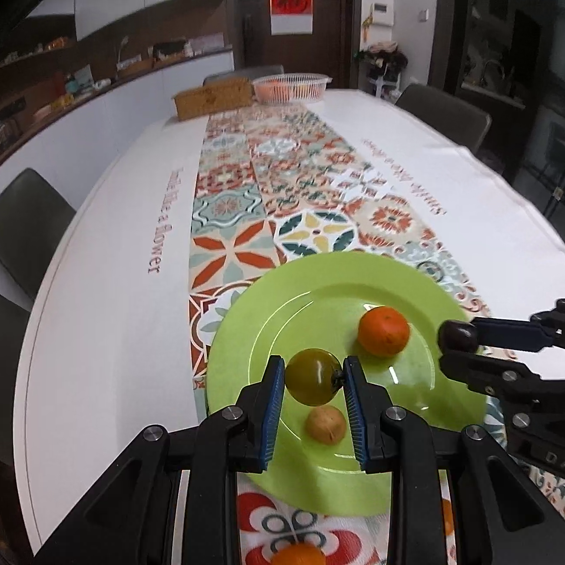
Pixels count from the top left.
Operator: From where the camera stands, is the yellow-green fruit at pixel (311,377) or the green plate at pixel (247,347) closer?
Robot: The yellow-green fruit.
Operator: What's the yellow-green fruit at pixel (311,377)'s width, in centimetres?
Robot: ~2.6 cm.
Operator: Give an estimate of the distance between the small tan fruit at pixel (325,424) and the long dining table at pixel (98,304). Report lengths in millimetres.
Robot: ~285 mm.
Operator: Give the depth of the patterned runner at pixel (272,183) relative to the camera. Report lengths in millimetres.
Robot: ~367 mm.
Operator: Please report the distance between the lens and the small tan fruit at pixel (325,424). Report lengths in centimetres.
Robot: ~15.3 cm.
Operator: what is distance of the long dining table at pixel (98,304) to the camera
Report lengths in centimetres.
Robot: ~24.2 cm.
